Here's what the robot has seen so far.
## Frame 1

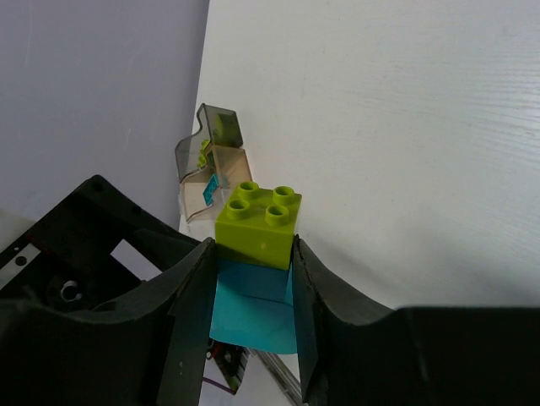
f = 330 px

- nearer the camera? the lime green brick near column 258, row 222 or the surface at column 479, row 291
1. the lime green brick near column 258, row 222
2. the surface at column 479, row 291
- 1
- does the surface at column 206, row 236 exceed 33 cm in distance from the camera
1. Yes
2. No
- 1
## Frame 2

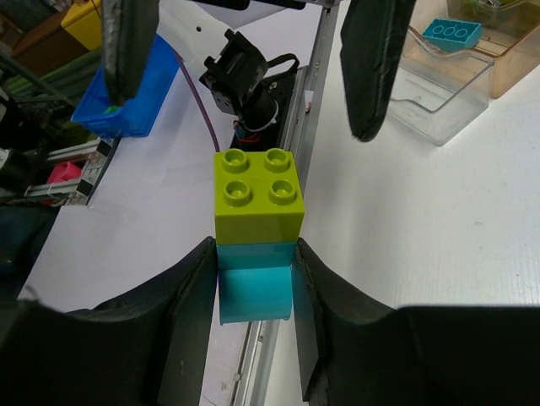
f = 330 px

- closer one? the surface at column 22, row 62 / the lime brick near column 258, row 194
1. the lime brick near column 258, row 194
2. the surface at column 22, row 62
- 1
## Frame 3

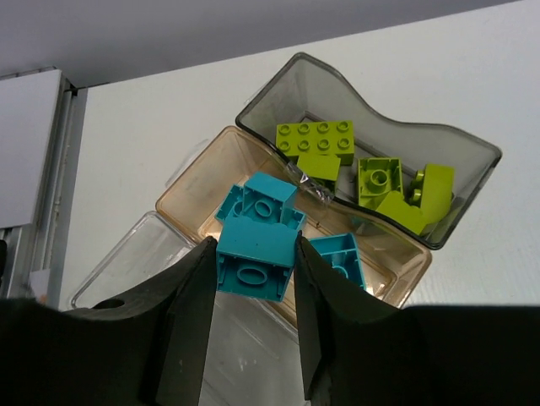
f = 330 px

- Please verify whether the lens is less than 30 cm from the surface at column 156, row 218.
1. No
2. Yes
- 2
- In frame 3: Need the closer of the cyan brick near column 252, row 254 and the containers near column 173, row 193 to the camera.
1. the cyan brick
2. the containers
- 1
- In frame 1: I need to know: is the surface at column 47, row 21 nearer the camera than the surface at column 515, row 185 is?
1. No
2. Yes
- 1
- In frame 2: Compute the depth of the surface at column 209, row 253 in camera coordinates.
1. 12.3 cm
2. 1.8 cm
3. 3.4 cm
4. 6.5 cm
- 1
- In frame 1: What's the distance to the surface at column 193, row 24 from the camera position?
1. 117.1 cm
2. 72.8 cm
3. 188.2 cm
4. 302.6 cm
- 2
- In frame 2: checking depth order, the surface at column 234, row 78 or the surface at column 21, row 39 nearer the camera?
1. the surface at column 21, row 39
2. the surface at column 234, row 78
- 2
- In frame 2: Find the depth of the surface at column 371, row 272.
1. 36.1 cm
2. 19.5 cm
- 1
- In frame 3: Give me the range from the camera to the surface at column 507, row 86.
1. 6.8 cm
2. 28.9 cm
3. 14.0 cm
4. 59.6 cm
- 2
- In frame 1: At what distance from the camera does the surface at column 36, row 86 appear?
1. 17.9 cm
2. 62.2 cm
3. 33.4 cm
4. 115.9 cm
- 2
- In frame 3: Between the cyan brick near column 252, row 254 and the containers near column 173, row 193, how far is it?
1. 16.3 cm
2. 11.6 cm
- 2
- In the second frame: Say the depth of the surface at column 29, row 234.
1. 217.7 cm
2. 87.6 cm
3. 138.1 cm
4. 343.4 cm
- 2
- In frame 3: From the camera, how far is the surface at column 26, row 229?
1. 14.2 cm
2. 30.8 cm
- 2
